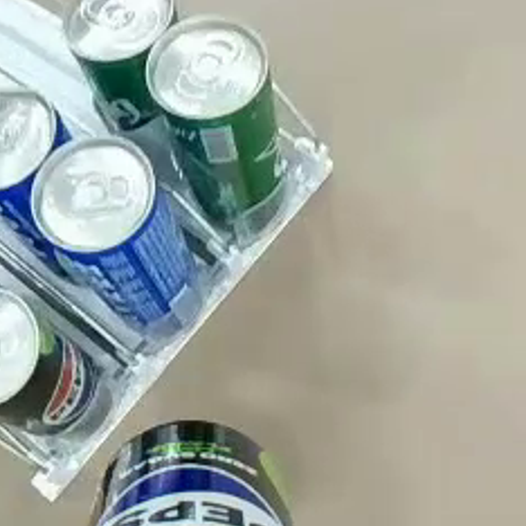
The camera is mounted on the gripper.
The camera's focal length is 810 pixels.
If a sideways scanning beam hits the green can located at (212, 84) after the blue can located at (102, 207), is it travelling toward the left or right?
right

Interpolating halfway from the blue can located at (102, 207) toward the green can located at (212, 84), is the new point to the left or right of where you started?
right

